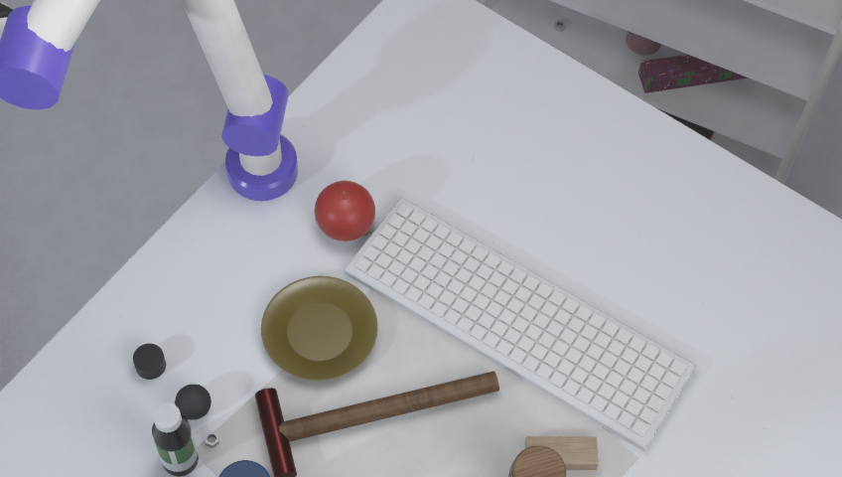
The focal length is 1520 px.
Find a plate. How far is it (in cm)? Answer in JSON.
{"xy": [319, 328], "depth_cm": 187.5}
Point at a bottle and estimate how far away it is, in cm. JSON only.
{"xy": [174, 440], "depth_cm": 169.5}
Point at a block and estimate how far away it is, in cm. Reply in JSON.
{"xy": [570, 450], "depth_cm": 178.6}
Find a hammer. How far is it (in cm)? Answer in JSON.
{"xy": [355, 414], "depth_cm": 179.7}
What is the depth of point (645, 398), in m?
1.824
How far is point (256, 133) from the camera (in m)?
1.842
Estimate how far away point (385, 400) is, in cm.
180.6
